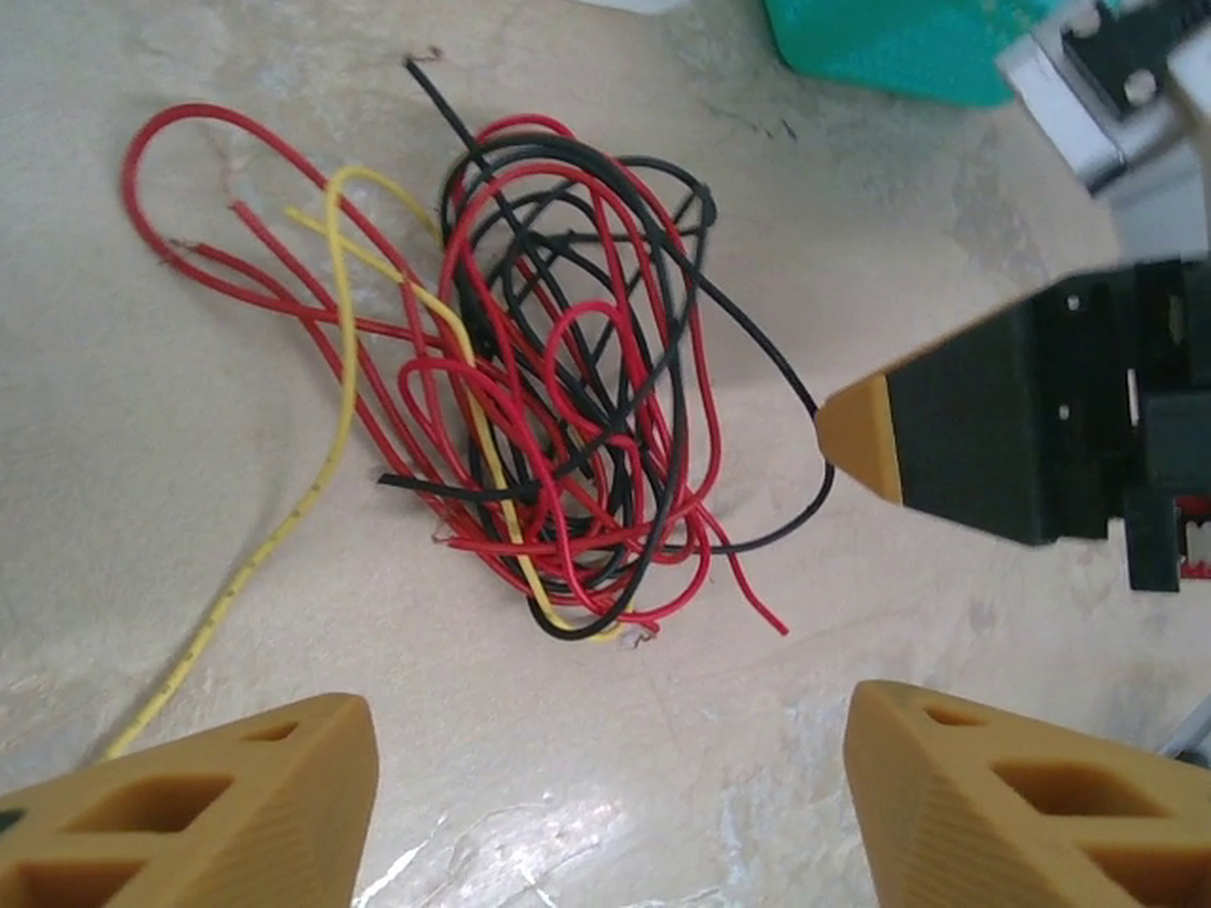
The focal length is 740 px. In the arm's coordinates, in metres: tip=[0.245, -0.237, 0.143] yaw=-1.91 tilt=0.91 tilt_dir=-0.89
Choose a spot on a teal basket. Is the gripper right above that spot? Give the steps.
Teal basket: at (931, 48)
Where the gripper would land: (336, 687)
Gap right in the image ≈ 0.219 m
Gap up in the image ≈ 0.279 m
Image right, in the arm's axes = (cos(yaw), sin(yaw)) = (cos(-1.91), sin(-1.91)) = (-0.333, -0.943)
Image up, in the arm's axes = (-sin(yaw), cos(yaw)) = (0.943, -0.333)
Move = gap right · image right + gap up · image up = 0.219 · (-0.333, -0.943) + 0.279 · (0.943, -0.333) = (0.190, -0.299) m
Goal = tip + move = (0.245, -0.237) + (0.190, -0.299) = (0.435, -0.536) m
Distance to move = √(0.190² + (-0.299)²) = 0.354 m
Lined up (within 0.02 m)? 0.354 ≥ 0.02, so no
